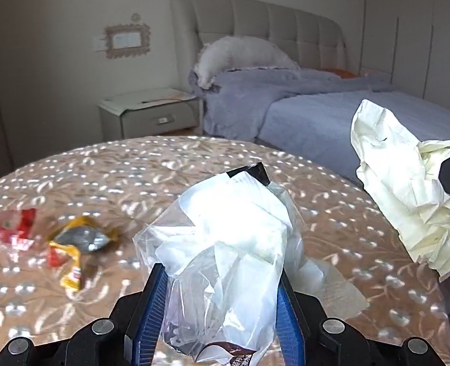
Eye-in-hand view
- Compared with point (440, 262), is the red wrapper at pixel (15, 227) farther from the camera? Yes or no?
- Yes
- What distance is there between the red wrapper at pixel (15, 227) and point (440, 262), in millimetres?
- Straight line: 403 mm.
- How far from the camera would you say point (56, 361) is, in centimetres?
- Estimated at 5.8 cm.
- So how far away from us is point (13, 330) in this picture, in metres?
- I'd estimate 0.200 m.
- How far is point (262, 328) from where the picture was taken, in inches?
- Roughly 3.6 in.
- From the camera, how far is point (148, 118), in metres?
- That's 1.376 m.
